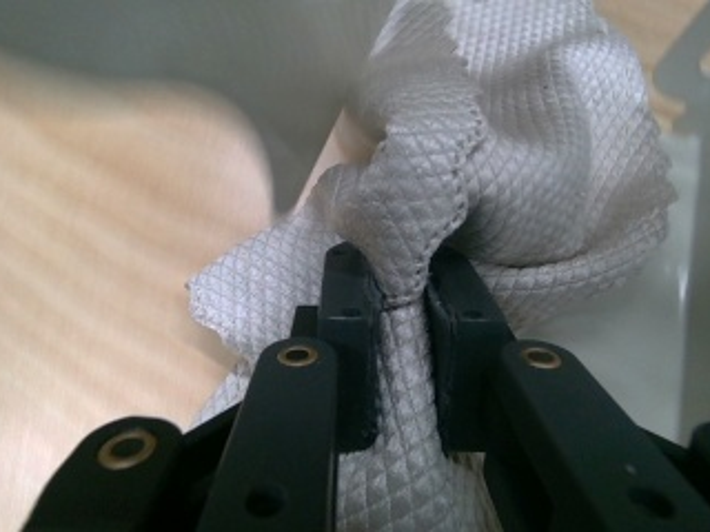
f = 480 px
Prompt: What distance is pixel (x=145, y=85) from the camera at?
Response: 138 millimeters

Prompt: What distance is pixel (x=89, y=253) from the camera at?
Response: 121 millimeters

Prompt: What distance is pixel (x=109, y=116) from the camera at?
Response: 134 millimeters

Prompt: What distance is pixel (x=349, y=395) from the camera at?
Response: 75 millimeters

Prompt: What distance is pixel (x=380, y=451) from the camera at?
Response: 77 millimeters

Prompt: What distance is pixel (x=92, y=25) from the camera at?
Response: 145 millimeters

